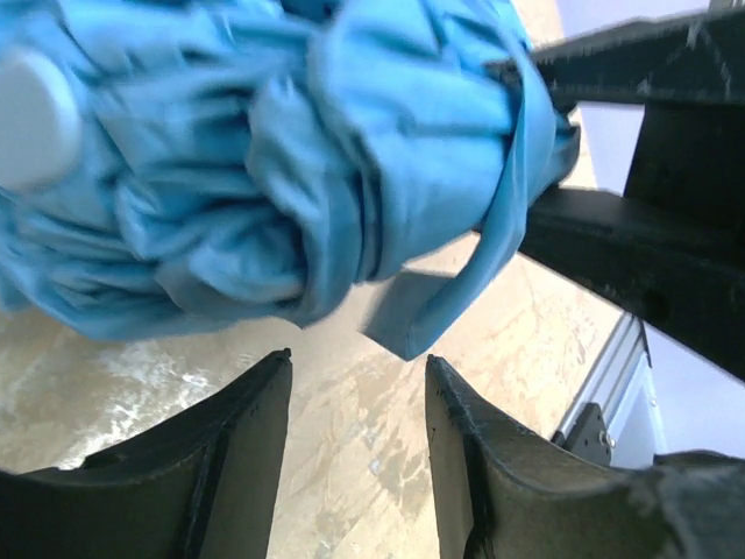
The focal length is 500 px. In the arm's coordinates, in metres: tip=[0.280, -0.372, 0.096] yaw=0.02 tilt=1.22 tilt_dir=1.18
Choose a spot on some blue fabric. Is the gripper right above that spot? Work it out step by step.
Blue fabric: pixel (310, 140)
Spot straight below the gripper: (358, 365)
Gap right in the picture ≈ -0.066 m
Gap up in the picture ≈ 0.026 m
Picture right, in the arm's axes = (cos(yaw), sin(yaw)) = (cos(0.02), sin(0.02)) = (1.000, 0.020)
Picture up, in the arm's axes = (-sin(yaw), cos(yaw)) = (-0.020, 1.000)
Move = gap right × picture right + gap up × picture up = -0.066 × (1.000, 0.020) + 0.026 × (-0.020, 1.000) = (-0.067, 0.025) m
Target = tip + move = (0.280, -0.372) + (-0.067, 0.025) = (0.213, -0.347) m
Length of the move = √((-0.067)² + 0.025²) = 0.072 m
Lined up (within 0.02 m)? 0.072 ≥ 0.02, so no
